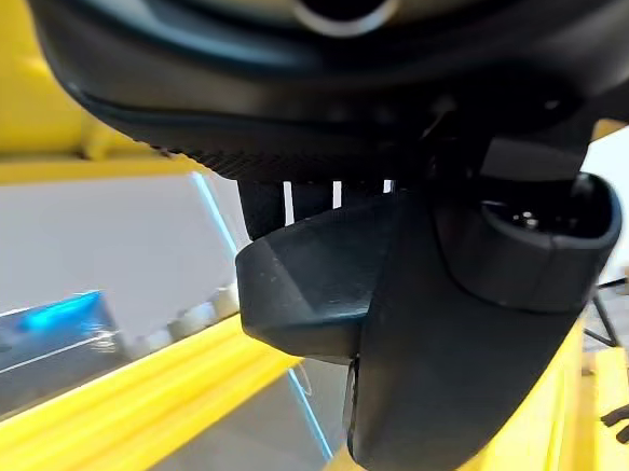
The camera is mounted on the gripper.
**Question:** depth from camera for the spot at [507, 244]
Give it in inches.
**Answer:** 1.9 inches.

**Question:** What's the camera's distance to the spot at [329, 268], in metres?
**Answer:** 0.078 metres.

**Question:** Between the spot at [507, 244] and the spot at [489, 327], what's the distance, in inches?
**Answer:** 0.7 inches.

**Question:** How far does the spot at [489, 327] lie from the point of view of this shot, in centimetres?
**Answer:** 5.6 centimetres.

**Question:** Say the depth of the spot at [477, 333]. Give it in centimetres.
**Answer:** 5.8 centimetres.

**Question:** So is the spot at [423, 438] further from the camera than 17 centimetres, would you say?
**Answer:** Nope.

